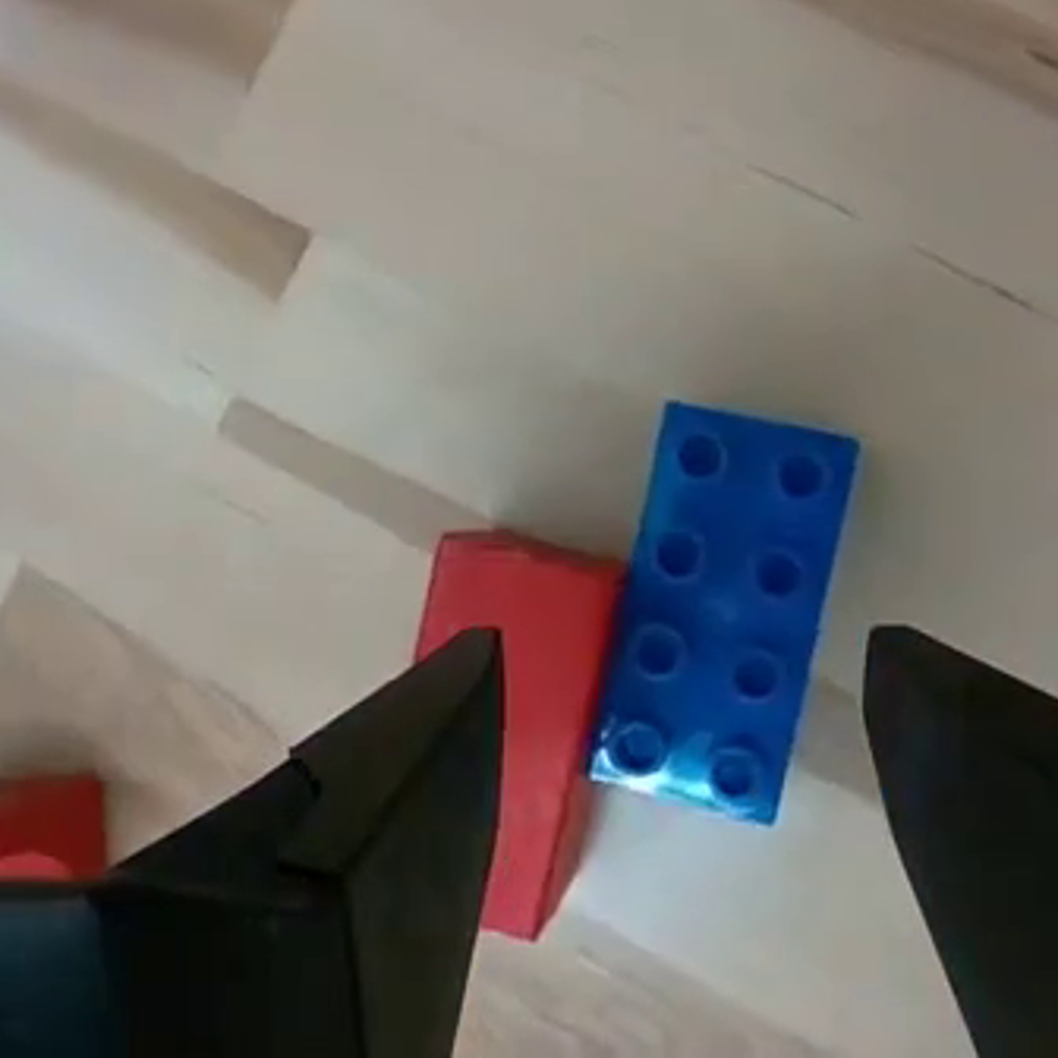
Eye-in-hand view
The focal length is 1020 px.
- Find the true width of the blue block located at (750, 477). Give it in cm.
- 3.2 cm
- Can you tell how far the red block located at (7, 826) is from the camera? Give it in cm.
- 18.3 cm
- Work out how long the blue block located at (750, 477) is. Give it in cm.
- 6.3 cm
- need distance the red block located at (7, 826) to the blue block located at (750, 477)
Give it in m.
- 0.147 m
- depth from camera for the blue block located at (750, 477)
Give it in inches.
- 6.6 in
